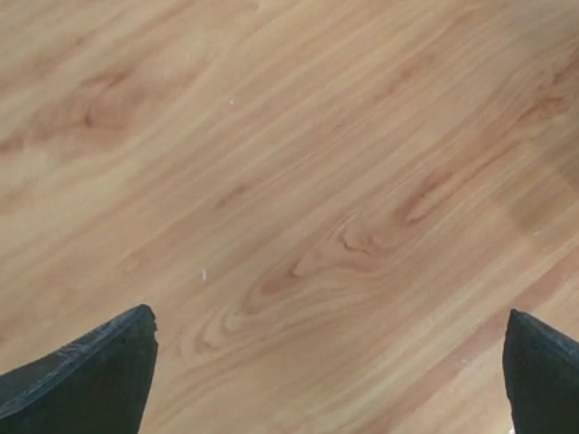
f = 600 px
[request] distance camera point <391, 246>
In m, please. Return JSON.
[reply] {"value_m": 0.40}
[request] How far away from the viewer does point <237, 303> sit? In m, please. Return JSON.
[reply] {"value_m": 0.39}
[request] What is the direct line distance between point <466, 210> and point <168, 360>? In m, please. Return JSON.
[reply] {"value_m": 0.22}
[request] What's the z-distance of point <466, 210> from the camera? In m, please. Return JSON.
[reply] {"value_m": 0.40}
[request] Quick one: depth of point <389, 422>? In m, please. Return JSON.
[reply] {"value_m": 0.37}
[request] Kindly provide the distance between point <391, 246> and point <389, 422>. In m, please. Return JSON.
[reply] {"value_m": 0.11}
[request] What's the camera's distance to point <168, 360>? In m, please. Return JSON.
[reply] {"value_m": 0.39}
